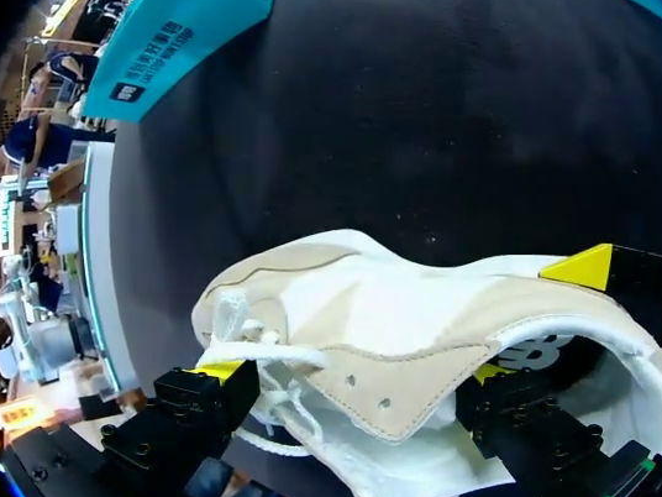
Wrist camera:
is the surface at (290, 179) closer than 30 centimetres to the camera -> yes
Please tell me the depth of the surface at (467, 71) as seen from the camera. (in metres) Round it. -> 0.13 metres
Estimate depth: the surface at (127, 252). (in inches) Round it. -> 16 inches
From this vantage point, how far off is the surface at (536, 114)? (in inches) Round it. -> 4 inches
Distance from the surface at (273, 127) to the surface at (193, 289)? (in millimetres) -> 204 millimetres
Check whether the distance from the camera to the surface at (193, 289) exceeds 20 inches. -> no
